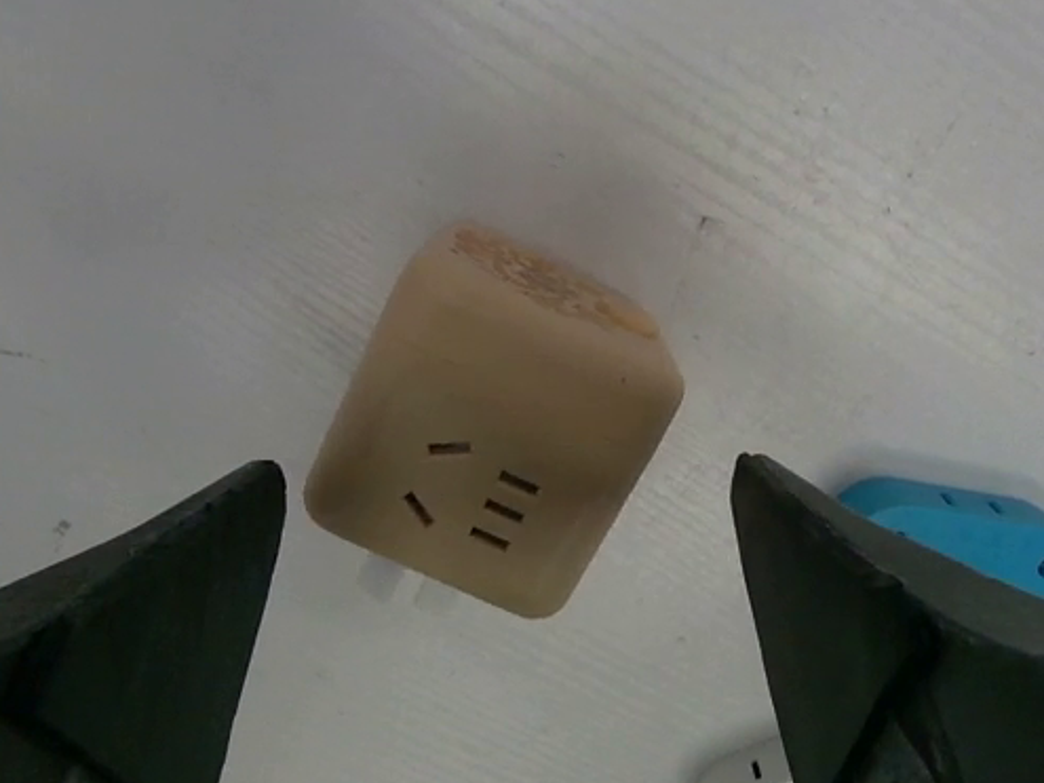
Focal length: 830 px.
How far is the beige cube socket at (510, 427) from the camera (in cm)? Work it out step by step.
Real size: about 5.4 cm
Edge pixels: (364, 358), (632, 486)
Apparent size = sqrt((632 - 364)^2 + (486 - 358)^2) = 297 px
Distance = focal length * real size / apparent size = 830 * 5.4 / 297 = 15.1 cm
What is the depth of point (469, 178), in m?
0.191
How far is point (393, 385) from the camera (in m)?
0.145
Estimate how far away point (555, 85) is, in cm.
18.5
